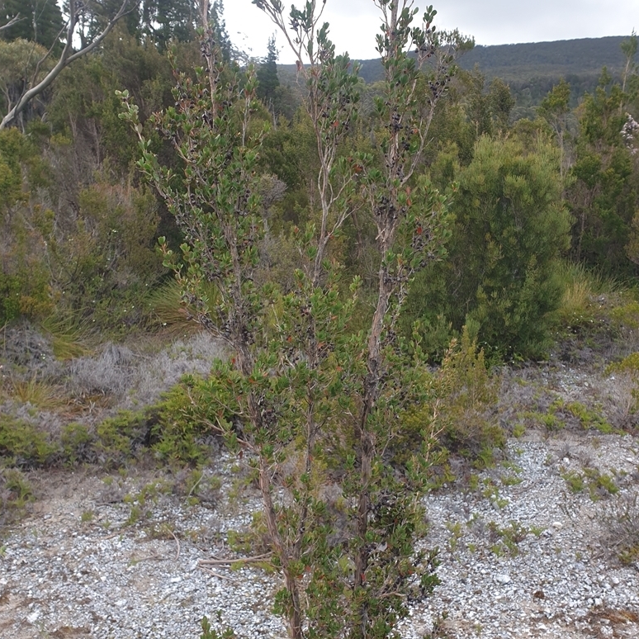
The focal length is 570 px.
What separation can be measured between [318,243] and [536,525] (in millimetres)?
2769

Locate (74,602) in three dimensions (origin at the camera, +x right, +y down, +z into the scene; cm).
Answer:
(-133, 153, 309)

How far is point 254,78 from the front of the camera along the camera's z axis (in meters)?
1.89

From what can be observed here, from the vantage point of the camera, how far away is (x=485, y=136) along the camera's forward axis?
6561 mm

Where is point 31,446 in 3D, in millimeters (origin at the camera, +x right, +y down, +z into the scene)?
(-2139, 942, 4224)

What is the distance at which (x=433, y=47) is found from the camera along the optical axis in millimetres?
1802

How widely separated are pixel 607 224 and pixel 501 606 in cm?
702

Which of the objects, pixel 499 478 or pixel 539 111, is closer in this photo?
pixel 499 478

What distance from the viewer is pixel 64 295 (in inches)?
256

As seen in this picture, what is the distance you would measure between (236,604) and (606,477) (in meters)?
2.65

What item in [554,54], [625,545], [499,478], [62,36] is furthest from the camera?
[554,54]

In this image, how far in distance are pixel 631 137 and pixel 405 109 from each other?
10.3 meters

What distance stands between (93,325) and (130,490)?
2.94m

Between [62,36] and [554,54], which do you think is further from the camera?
[554,54]

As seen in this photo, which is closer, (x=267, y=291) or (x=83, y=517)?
(x=267, y=291)

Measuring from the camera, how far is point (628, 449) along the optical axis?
4.47m

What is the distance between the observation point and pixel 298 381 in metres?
1.72

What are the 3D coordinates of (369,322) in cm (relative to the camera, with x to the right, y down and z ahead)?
(45, 3, 506)

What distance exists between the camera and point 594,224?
8.69 m

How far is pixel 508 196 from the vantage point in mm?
5899

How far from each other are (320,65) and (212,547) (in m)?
2.96

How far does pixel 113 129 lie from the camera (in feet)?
27.8

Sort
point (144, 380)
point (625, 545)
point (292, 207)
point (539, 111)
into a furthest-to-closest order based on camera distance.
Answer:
point (539, 111) → point (292, 207) → point (144, 380) → point (625, 545)
